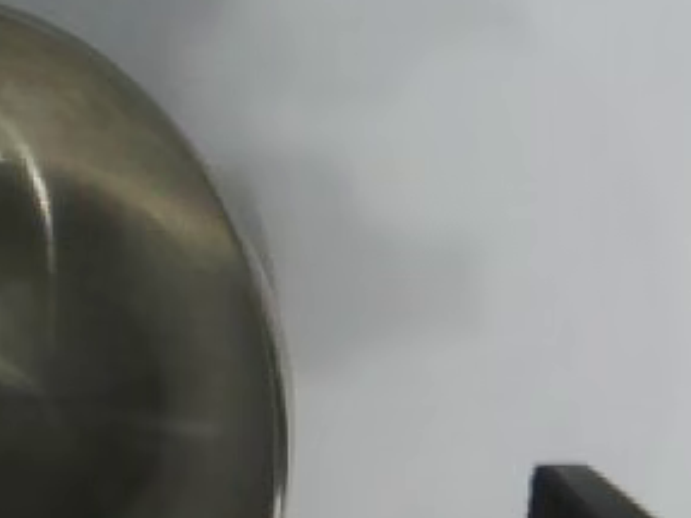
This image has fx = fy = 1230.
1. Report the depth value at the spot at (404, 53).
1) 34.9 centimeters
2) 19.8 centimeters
1)
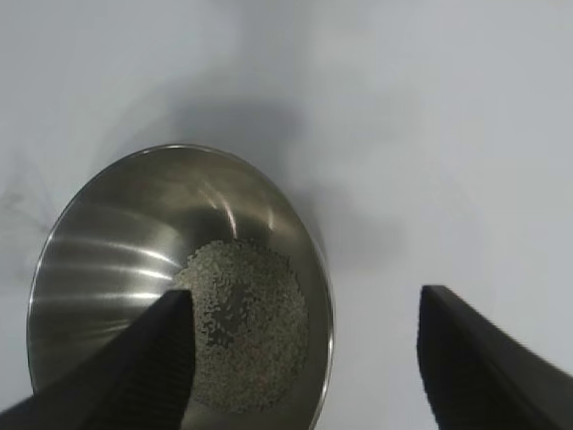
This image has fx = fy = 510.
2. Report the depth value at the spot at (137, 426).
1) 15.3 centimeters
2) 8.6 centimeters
2)
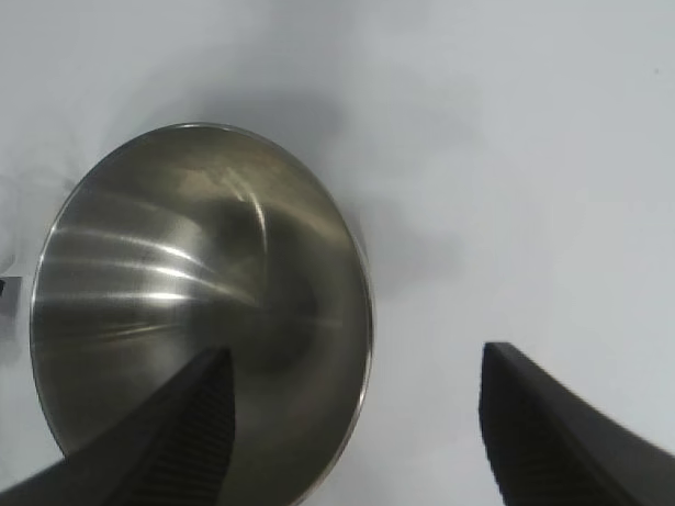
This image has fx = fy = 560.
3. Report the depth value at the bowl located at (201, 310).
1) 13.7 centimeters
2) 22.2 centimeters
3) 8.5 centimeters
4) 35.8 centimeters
4)
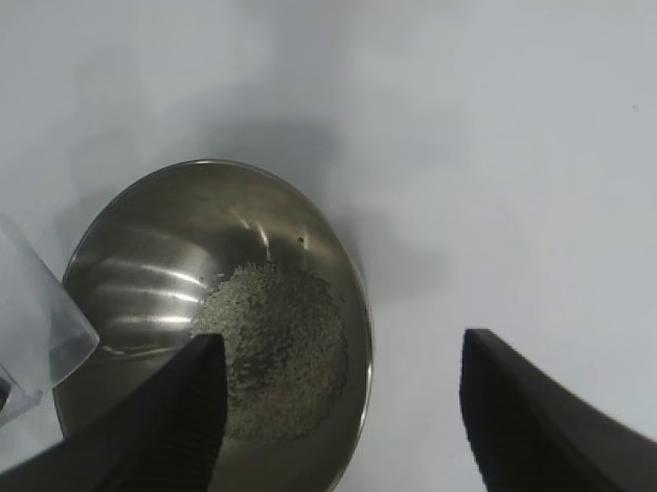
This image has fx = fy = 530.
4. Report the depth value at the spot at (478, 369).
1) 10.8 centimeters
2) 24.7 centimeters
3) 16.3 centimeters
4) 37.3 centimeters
1)
